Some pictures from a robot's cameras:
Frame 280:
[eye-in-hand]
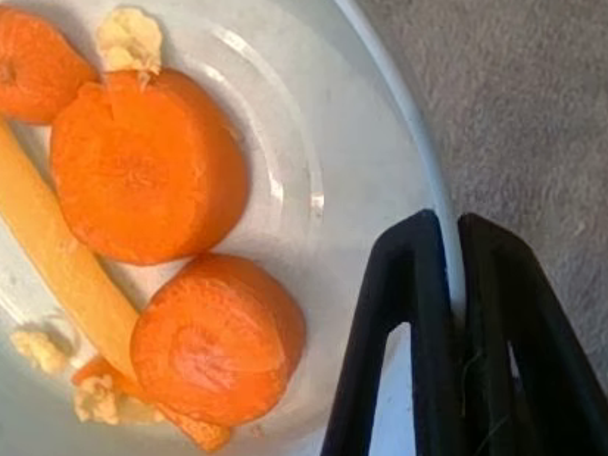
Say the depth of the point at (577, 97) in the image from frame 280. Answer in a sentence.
Seen from the camera, the point at (577, 97) in the image from frame 280 lies at a depth of 70.0 centimetres.
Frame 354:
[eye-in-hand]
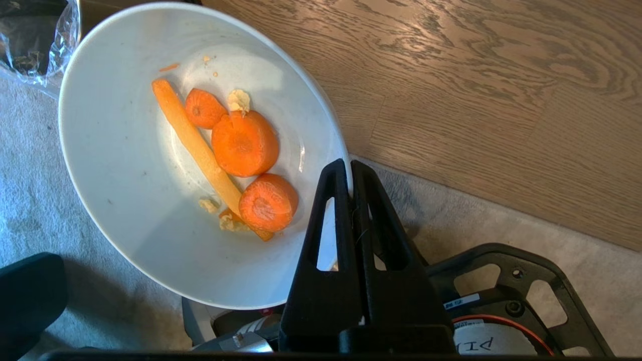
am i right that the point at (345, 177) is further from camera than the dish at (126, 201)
no
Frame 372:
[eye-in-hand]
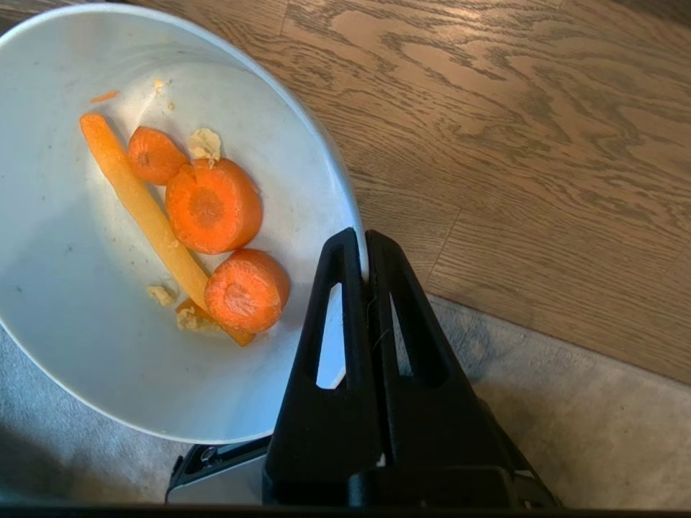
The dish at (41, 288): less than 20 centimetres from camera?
yes
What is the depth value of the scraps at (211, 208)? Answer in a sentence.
The depth of the scraps at (211, 208) is 14.4 centimetres.
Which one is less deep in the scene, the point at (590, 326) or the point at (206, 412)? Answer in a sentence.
The nearer to the camera, of the point at (590, 326) and the point at (206, 412), is the point at (206, 412).
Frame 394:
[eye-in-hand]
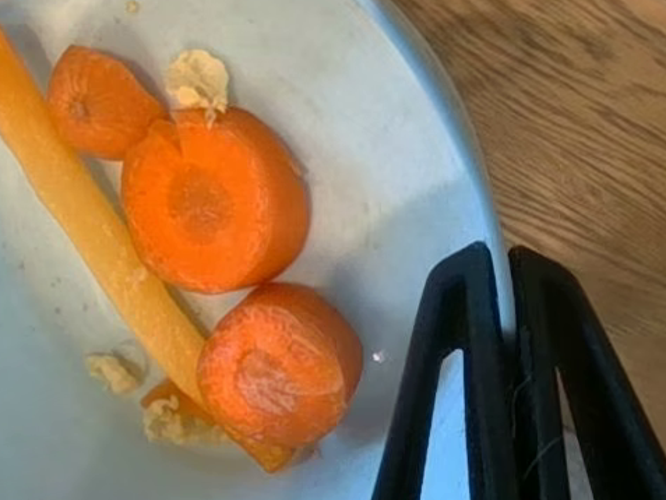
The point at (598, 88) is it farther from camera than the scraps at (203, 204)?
yes
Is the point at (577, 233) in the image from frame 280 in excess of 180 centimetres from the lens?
no
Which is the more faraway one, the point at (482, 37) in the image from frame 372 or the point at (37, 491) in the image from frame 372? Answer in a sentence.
Seen from the camera, of the point at (482, 37) in the image from frame 372 and the point at (37, 491) in the image from frame 372 the further one is the point at (37, 491) in the image from frame 372.
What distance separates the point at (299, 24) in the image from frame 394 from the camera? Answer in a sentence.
The point at (299, 24) in the image from frame 394 is at a depth of 14.7 centimetres.
